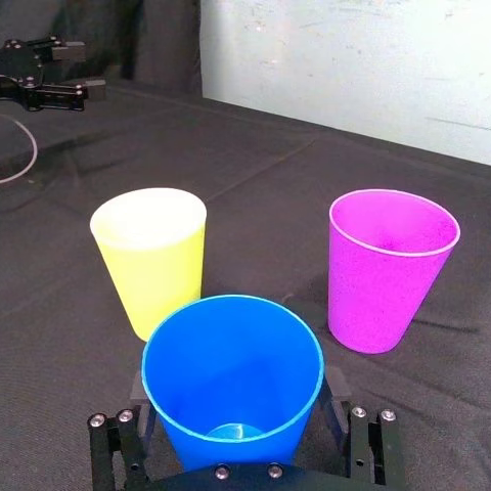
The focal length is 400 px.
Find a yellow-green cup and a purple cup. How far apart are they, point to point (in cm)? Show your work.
Yellow-green cup: at (148, 230), depth: about 25.5 cm
Purple cup: at (394, 239), depth: about 24.5 cm
Difference across the image: about 15.2 cm
Depth difference = 25.5 - 24.5 = 1.0 cm
Total distance = sqrt(difference across the image^2 + depth difference^2) = sqrt(15.2^2 + 1.0^2) = 15.2 cm
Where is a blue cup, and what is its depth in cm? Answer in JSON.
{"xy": [234, 365], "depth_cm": 18.0}
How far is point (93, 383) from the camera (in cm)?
23.4
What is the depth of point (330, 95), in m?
0.813
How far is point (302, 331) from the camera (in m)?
0.159
